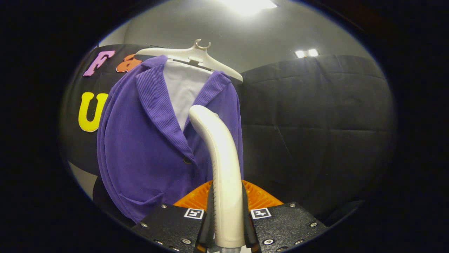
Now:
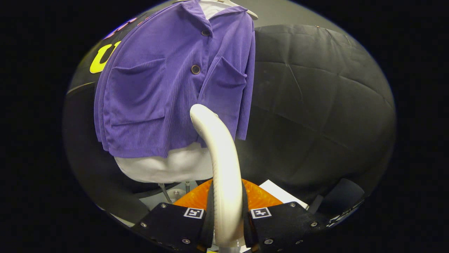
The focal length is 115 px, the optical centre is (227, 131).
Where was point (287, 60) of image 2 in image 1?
[275, 121]
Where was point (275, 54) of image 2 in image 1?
[262, 115]
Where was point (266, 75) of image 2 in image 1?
[256, 140]
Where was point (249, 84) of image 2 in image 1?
hidden
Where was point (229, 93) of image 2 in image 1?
hidden
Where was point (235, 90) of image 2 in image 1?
hidden
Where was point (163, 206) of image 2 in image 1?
on the gripper
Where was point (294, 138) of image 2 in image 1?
[288, 198]
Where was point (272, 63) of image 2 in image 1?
[260, 126]
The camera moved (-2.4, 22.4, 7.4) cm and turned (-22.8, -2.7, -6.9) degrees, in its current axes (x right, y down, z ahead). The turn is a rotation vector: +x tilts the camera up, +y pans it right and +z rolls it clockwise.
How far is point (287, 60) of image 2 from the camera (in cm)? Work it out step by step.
Same point in image 1: (275, 121)
Lens distortion: too large to triangulate
Depth ≈ 50.9 cm
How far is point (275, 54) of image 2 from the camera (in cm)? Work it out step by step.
Same point in image 1: (262, 115)
Lens distortion: too large to triangulate
Depth ≈ 55.7 cm
